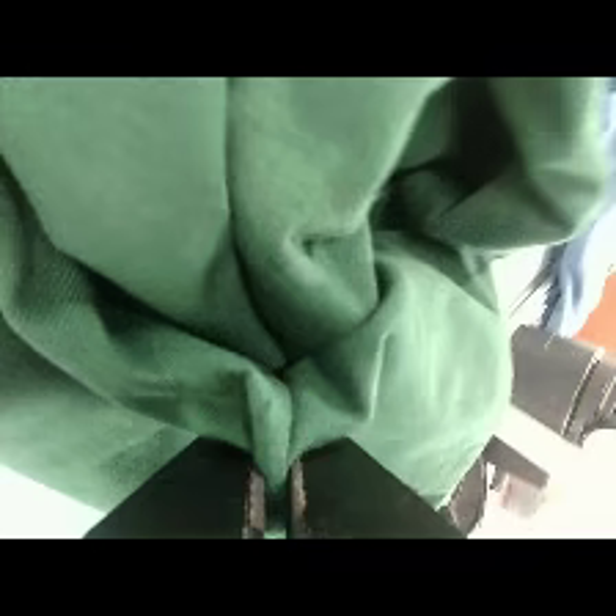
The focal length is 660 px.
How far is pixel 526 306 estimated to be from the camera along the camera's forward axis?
61.4 centimetres
